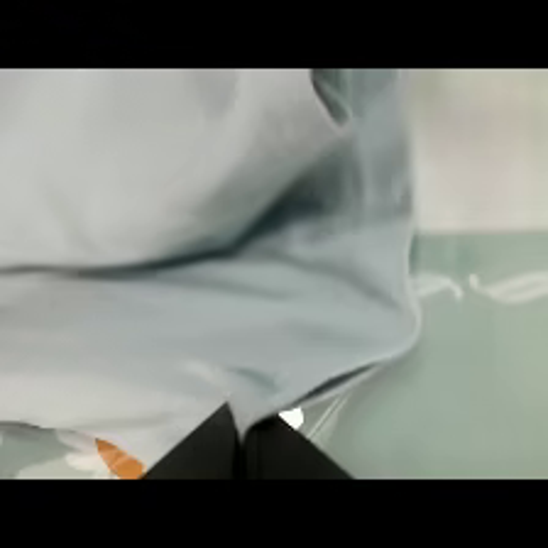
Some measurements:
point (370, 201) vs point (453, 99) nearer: point (453, 99)
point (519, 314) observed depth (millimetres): 200
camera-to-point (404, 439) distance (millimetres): 247
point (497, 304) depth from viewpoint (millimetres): 203
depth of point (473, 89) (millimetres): 179
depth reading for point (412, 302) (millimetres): 218
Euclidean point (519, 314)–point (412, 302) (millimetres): 37
